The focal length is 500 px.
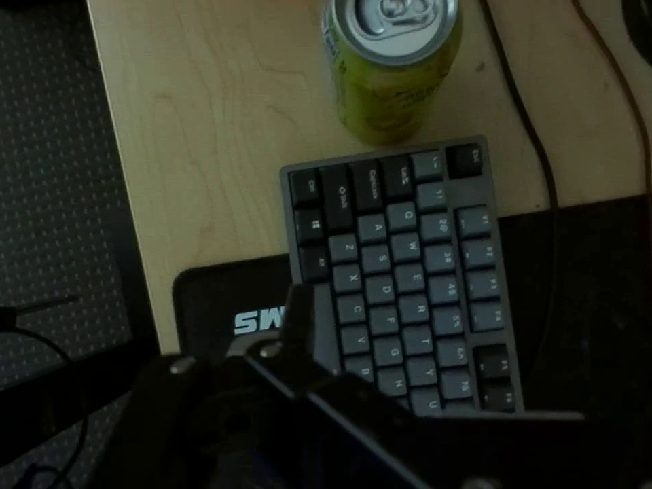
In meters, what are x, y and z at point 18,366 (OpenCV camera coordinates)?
(-0.675, 0.269, 1.150)

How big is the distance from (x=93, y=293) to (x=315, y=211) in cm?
99.1

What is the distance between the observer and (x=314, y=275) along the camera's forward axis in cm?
30.5

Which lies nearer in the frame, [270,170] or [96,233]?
[270,170]

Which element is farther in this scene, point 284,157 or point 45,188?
point 45,188

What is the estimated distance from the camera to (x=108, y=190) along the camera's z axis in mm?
1155

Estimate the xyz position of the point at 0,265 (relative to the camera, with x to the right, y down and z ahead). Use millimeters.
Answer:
(-723, 46, 1167)

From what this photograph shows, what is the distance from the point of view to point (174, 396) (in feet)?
0.324

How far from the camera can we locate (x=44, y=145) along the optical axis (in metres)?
1.168

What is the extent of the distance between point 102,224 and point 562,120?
1057 mm

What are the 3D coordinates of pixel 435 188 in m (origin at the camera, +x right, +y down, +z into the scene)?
(0.066, -0.034, 0.294)

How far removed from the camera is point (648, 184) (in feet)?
1.042

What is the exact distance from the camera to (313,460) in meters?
0.097

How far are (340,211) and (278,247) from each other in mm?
56

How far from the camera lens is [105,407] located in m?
1.118

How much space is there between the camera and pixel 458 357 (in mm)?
289

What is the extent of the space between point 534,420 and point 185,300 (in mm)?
279

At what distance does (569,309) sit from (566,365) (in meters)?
0.037

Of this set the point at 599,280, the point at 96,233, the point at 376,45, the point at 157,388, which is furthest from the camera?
the point at 96,233

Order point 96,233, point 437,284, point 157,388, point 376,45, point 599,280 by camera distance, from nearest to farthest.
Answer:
point 157,388, point 376,45, point 437,284, point 599,280, point 96,233

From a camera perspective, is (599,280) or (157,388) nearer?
(157,388)

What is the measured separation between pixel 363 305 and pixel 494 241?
3.50 inches

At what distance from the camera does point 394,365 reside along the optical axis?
0.987 feet
